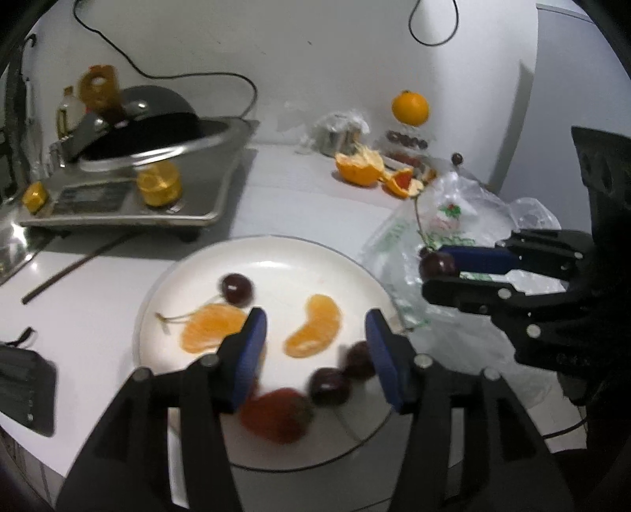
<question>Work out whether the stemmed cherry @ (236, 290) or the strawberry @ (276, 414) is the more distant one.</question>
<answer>the stemmed cherry</answer>
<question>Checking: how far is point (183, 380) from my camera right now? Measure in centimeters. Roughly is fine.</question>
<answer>6 cm</answer>
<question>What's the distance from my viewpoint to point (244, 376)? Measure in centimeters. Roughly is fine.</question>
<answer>8 cm</answer>
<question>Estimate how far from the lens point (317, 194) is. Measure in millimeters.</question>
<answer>381 mm</answer>
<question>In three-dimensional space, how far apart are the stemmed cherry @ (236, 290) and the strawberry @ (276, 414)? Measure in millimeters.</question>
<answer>96 mm</answer>
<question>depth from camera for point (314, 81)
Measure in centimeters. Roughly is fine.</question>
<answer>51 cm</answer>
